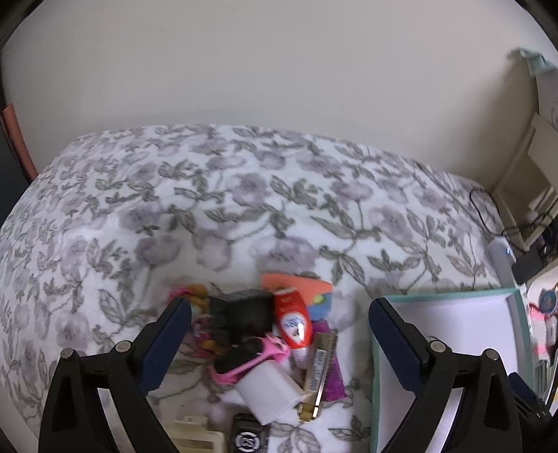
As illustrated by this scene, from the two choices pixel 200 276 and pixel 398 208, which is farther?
pixel 398 208

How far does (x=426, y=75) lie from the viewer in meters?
0.297

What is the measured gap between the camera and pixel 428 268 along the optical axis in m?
0.244

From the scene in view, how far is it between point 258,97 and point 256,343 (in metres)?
0.439

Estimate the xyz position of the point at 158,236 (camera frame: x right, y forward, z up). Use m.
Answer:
(-0.152, 0.256, -0.012)

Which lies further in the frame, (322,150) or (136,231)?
(322,150)

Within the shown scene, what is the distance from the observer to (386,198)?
320 mm

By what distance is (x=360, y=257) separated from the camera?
9.89 inches

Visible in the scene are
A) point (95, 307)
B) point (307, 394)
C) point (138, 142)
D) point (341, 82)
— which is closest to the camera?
point (307, 394)

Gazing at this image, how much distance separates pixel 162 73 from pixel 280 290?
1.757 ft

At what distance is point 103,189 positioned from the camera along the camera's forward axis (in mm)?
315

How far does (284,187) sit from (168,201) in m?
0.170

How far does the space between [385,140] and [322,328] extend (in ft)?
1.299

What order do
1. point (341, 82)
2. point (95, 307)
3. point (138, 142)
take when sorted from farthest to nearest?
point (138, 142) → point (341, 82) → point (95, 307)

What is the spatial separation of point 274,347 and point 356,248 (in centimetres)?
15.9

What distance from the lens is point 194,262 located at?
0.238 m

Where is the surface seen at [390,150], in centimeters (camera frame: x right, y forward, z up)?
(23.8, 41.8, 16.5)

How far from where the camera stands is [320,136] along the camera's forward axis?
43.0cm

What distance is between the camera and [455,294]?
0.620 ft

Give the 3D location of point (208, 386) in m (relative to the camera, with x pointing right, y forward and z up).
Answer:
(-0.063, 0.156, -0.142)

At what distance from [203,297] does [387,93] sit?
0.462 metres

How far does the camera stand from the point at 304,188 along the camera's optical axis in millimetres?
322

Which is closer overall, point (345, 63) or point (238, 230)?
point (238, 230)
